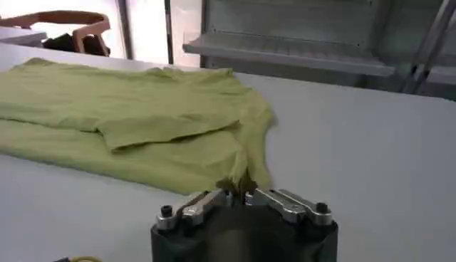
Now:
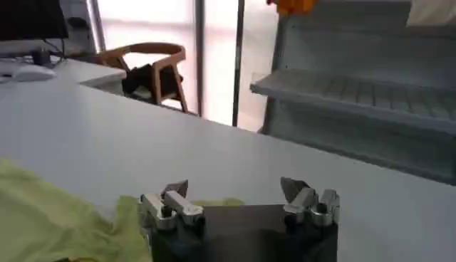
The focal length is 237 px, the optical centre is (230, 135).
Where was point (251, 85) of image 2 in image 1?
[184, 44]
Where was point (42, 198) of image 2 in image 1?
[7, 113]
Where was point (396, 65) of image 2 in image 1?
[304, 23]
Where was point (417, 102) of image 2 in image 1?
[320, 52]
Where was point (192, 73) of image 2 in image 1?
[120, 44]
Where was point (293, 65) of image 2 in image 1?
[221, 27]
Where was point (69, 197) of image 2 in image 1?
[35, 110]
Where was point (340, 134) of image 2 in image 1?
hidden
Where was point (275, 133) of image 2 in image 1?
hidden
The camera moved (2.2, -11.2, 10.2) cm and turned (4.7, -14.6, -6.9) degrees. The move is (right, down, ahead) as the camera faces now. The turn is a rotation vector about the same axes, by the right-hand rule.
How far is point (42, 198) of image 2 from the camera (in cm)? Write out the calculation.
Match in image 1: (7, 113)
Lens distortion: small
Without the rotation = (7, 113) rotated by (-4.7, 14.6, 6.9) degrees = (104, 116)
Shift in y = 116 − 198 = -82 px
Pixels from centre = 116 − 135 = -19 px
Depth = (focal length × move down − pixels from centre × move ahead) / shift = (237 × (-11.2) − (-19) × 10.2) / (-82) = (-2654.4 − (-193.8)) / (-82) = -2460.6 / (-82) = 30.0 cm
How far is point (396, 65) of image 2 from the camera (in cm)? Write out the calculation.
Match in image 1: (304, 23)
Lens distortion: small
Without the rotation = (304, 23) rotated by (-4.7, 14.6, 6.9) degrees = (387, 48)
Shift in y = 48 − 65 = -17 px
Pixels from centre = 48 − 135 = -87 px
Depth = (focal length × move down − pixels from centre × move ahead) / shift = (237 × (-11.2) − (-87) × 10.2) / (-17) = (-2654.4 − (-887.4)) / (-17) = -1767 / (-17) = 103.9 cm
